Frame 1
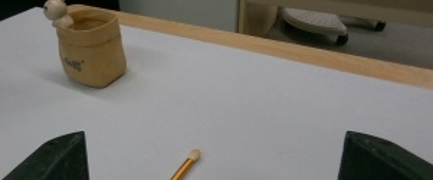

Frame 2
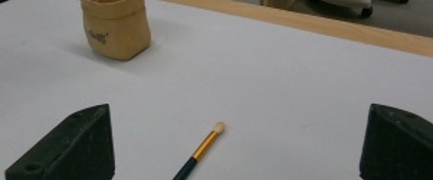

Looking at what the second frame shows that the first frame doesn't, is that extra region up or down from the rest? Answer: down
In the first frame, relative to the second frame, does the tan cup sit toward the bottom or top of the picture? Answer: bottom
